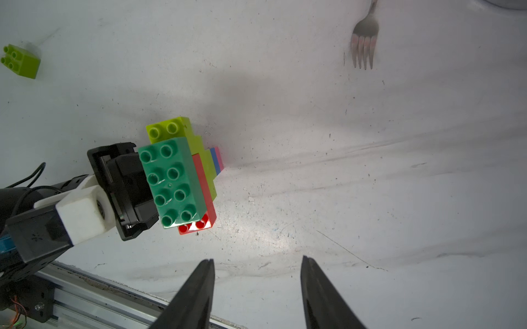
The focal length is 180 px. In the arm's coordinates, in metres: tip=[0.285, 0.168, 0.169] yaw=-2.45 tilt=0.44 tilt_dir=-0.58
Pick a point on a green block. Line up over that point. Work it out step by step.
Green block: pixel (167, 161)
Where the gripper would land: (273, 199)
Error right in the picture ≈ -0.076 m
Error up in the picture ≈ 0.050 m
Picture right, in the arm's axes = (cos(yaw), sin(yaw)) = (cos(-2.45), sin(-2.45)) = (-0.770, -0.638)
Picture up, in the arm's axes = (-sin(yaw), cos(yaw)) = (0.638, -0.770)
Move = error right × picture right + error up × picture up = -0.076 × (-0.770, -0.638) + 0.050 × (0.638, -0.770) = (0.090, 0.010) m
New position = tip + move = (0.285, 0.168) + (0.090, 0.010) = (0.375, 0.178) m
Distance to move = √(0.090² + 0.010²) = 0.091 m
Lined up already (within 0.02 m)? 0.091 ≥ 0.02, so no
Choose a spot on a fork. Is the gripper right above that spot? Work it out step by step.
Fork: pixel (366, 28)
Where the gripper would land: (273, 199)
Error right in the picture ≈ 0.107 m
Error up in the picture ≈ 0.195 m
Picture right, in the arm's axes = (cos(yaw), sin(yaw)) = (cos(-2.45), sin(-2.45)) = (-0.770, -0.638)
Picture up, in the arm's axes = (-sin(yaw), cos(yaw)) = (0.638, -0.770)
Move = error right × picture right + error up × picture up = 0.107 × (-0.770, -0.638) + 0.195 × (0.638, -0.770) = (0.042, -0.218) m
New position = tip + move = (0.285, 0.168) + (0.042, -0.218) = (0.327, -0.050) m
Distance to move = √(0.042² + (-0.218)²) = 0.222 m
Lined up (within 0.02 m)? 0.222 ≥ 0.02, so no
